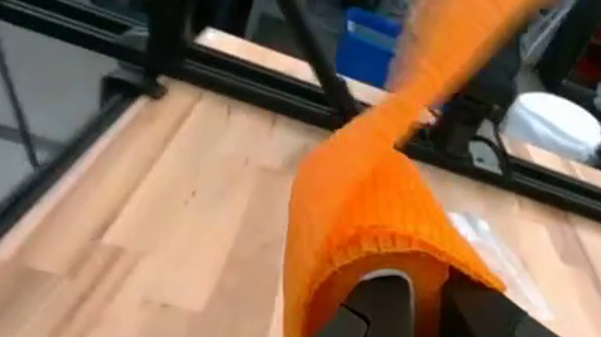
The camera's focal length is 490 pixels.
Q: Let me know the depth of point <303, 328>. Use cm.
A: About 9.1 cm
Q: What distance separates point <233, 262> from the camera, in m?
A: About 0.381 m
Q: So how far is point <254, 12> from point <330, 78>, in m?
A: About 1.953 m
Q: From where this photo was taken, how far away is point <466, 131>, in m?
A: About 0.582 m
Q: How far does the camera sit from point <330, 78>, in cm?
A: About 56.4 cm
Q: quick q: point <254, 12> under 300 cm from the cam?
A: Yes
